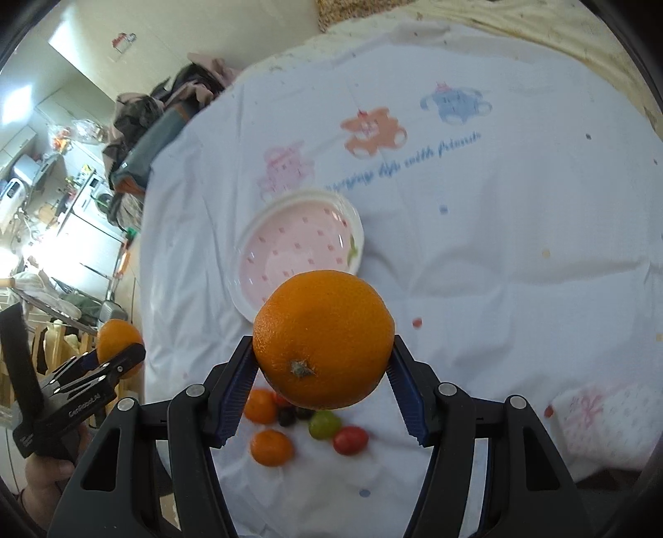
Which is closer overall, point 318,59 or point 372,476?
point 372,476

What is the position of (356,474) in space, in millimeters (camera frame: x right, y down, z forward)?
(32, 185, 182)

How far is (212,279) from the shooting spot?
1.250 feet

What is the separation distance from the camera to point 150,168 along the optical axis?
50.9 cm

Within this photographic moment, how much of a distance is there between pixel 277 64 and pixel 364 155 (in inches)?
28.77

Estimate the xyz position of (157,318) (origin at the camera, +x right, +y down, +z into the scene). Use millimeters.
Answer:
(-297, 79, 389)

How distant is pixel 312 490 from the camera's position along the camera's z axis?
187 millimetres

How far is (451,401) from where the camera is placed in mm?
65

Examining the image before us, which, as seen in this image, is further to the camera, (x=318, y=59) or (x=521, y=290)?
(x=318, y=59)

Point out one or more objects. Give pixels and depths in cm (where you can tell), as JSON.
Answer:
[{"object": "pink strawberry-pattern plate", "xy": [298, 243], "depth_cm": 35.1}, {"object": "pink-patterned cloth", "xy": [609, 426]}]

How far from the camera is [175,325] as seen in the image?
368 mm

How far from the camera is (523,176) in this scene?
22.1 cm

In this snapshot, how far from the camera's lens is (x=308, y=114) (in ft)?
1.553

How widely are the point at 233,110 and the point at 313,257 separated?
0.589 m

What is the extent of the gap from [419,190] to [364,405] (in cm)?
25.6

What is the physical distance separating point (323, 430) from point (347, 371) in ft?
0.519

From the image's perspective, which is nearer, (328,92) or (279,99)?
(328,92)

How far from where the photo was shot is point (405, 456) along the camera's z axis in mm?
173
